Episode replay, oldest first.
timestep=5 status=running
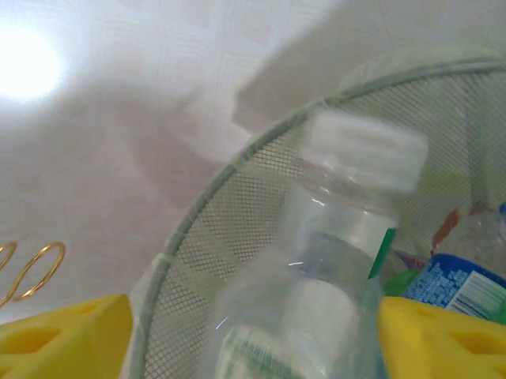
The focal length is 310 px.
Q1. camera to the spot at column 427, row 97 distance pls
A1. About 190mm.

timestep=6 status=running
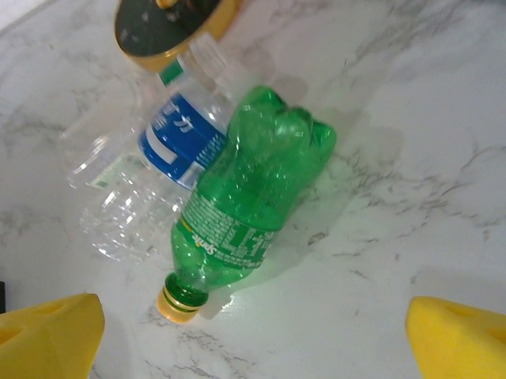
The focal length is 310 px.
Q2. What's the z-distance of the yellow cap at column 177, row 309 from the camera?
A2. 204mm from the camera.

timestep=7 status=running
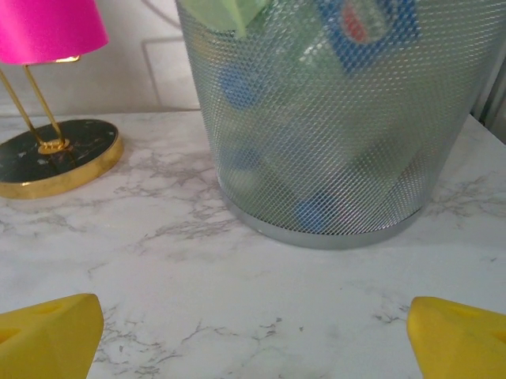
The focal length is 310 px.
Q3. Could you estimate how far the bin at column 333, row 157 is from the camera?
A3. 195mm from the camera.

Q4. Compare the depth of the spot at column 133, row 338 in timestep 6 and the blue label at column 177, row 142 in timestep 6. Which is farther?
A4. I think the spot at column 133, row 338 in timestep 6.

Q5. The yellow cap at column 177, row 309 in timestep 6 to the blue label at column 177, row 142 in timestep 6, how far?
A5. It comes to 109mm.

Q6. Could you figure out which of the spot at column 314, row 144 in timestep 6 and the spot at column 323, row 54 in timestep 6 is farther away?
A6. The spot at column 323, row 54 in timestep 6 is more distant.

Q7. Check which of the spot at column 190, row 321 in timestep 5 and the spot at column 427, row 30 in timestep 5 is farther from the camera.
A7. The spot at column 427, row 30 in timestep 5.

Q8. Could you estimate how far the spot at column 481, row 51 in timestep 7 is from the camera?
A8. Its depth is about 167mm.

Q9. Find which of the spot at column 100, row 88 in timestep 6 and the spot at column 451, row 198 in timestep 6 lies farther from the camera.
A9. It's the spot at column 100, row 88 in timestep 6.

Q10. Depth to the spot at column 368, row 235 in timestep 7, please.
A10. Looks like 245mm.

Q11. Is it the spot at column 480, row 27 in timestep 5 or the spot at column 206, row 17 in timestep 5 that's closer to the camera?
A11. Should be the spot at column 206, row 17 in timestep 5.

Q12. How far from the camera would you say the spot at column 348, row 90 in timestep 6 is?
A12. Estimated at 219mm.

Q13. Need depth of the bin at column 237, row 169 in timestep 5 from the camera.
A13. Estimated at 230mm.

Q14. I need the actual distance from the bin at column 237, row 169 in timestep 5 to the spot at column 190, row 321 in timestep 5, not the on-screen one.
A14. That's roughly 109mm.

